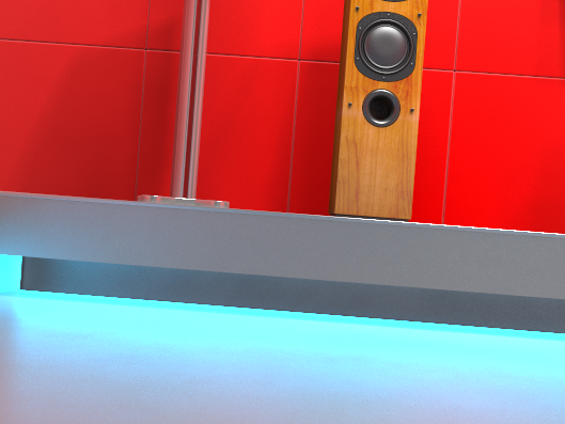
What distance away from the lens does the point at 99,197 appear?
316 cm

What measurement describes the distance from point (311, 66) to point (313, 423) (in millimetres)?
2080

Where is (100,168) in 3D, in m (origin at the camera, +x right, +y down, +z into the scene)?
(-0.58, -0.14, 3.16)

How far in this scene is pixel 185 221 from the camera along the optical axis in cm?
230

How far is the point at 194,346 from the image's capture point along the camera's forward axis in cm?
170

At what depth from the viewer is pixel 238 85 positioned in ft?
10.2

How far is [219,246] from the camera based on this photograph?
229 centimetres

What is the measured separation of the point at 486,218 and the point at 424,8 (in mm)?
789

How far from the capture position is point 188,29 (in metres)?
2.60

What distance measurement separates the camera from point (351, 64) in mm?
2478

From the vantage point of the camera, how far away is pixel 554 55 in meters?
2.95

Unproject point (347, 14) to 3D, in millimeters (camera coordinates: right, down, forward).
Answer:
(175, -527, 2544)

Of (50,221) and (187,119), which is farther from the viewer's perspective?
(187,119)

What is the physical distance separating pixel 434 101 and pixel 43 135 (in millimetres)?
1273

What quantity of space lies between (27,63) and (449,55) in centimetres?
137

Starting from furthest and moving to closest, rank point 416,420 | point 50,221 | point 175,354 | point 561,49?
point 561,49 → point 50,221 → point 175,354 → point 416,420

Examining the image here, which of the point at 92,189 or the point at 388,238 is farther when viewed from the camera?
the point at 92,189

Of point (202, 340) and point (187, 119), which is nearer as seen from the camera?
point (202, 340)

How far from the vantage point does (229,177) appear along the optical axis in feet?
10.2

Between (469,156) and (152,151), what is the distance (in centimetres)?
102

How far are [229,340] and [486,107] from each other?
4.91 ft

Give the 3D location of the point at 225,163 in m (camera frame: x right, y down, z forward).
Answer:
(-0.18, -0.15, 3.10)

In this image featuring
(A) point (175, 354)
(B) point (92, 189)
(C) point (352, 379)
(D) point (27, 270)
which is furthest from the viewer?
(B) point (92, 189)
